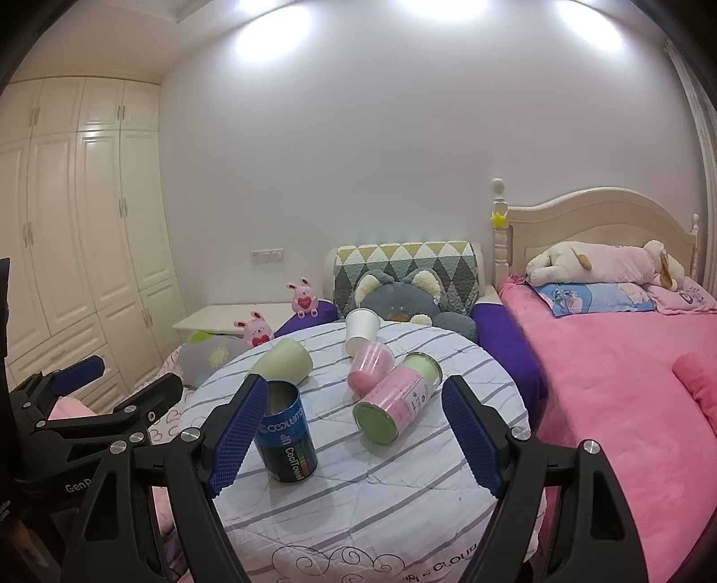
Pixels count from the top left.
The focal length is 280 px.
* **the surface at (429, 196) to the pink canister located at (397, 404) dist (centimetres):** 113.7
